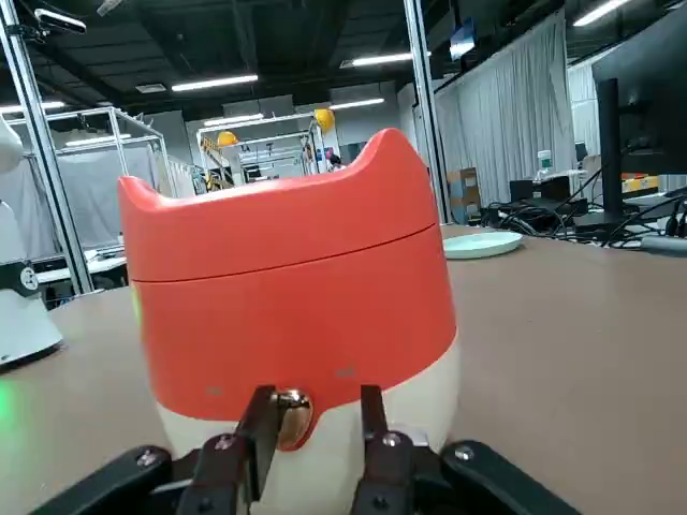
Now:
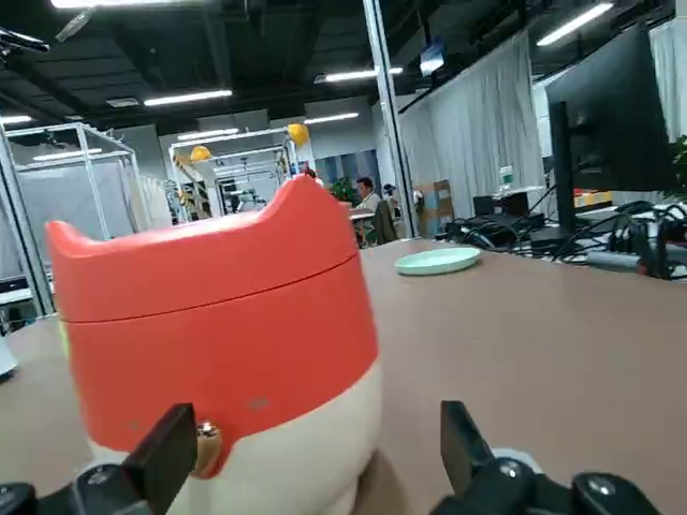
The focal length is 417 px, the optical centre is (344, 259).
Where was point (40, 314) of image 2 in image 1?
[77, 293]
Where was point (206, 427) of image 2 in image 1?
[294, 395]
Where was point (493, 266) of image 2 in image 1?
[536, 251]
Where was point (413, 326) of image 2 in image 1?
[460, 309]
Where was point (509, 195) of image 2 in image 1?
[549, 180]
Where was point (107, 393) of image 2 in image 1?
[185, 357]
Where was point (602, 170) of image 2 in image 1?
[654, 152]
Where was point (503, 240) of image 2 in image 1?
[545, 225]
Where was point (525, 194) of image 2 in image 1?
[567, 178]
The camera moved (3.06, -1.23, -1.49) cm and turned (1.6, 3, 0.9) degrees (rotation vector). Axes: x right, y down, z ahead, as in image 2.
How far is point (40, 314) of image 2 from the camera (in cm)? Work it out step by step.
In image 1: (77, 293)
Lens distortion: small
With the camera's turn undone = (77, 293) rotated by (-1.6, -3, -0.9) degrees = (45, 311)
Parallax in x = 45 - 40 = 5 px, too small to triangulate
Depth ≈ 123.7 cm
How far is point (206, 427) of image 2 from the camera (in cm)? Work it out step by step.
In image 1: (294, 395)
Lens distortion: small
With the camera's turn undone = (294, 395) rotated by (-1.6, -3, -0.9) degrees = (273, 410)
Parallax in x = 273 - 206 = 67 px
Pixels from centre = 273 - 344 = -71 px
Depth = (focal length × move right - pixels from centre × move ahead) / parallax = (417 × 3.06 - (-71) × (-1.49)) / 67 = (1276.02 - 105.79) / 67 = 1170.23 / 67 = 17.5 cm
